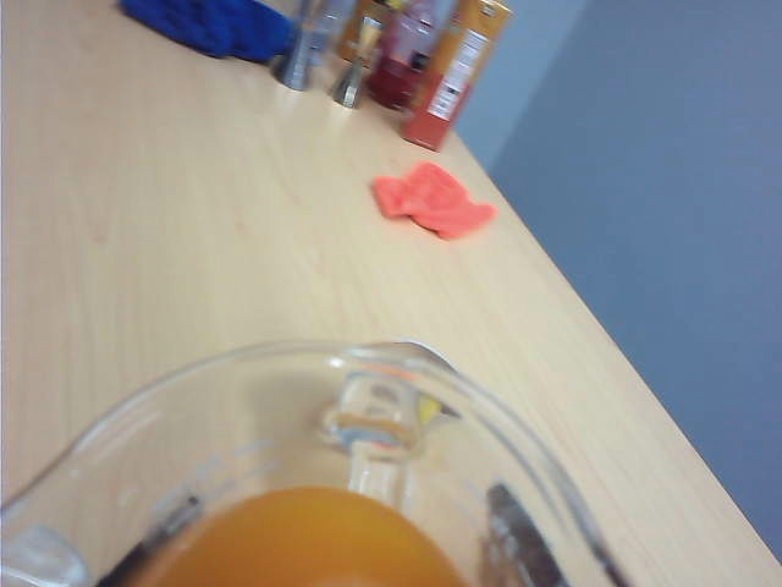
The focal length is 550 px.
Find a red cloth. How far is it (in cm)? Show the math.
Pixel: (430, 196)
Opposite edges: (376, 177), (489, 219)
Span in pixels = √((489 − 376)² + (219 − 177)²) = 121 px
Real span ≈ 17.0 cm
Depth = focal length × real span ÷ span in pixels = 550 × 17.0 ÷ 121 = 77.3 cm
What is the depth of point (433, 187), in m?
0.743
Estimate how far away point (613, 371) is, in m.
0.658
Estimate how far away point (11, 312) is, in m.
0.386
